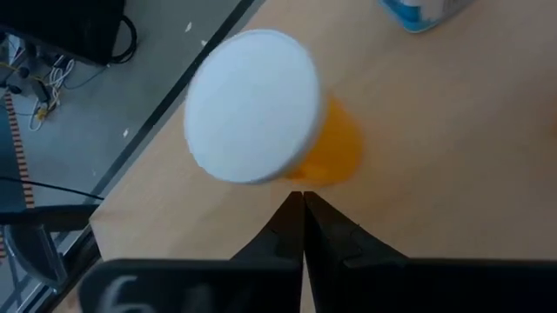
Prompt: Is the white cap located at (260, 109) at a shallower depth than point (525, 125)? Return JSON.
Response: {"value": true}

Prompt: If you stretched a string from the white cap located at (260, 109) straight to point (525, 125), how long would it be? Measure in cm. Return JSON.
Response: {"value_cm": 9.3}

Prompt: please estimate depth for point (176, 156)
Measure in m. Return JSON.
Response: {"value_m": 0.174}

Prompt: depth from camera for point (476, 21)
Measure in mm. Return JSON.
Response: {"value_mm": 108}

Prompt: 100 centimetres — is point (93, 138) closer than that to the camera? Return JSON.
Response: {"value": false}

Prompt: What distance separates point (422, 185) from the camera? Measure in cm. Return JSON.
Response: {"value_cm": 10.9}

